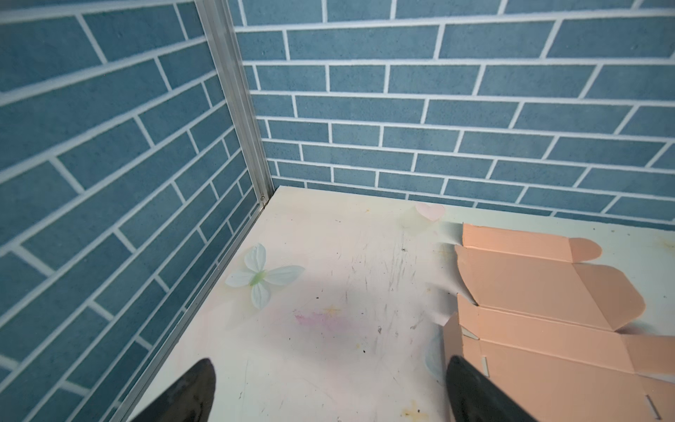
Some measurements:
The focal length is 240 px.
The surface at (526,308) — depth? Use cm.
31.0
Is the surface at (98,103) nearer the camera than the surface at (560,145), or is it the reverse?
surface at (98,103)
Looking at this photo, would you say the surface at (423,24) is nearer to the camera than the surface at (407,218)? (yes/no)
Yes.
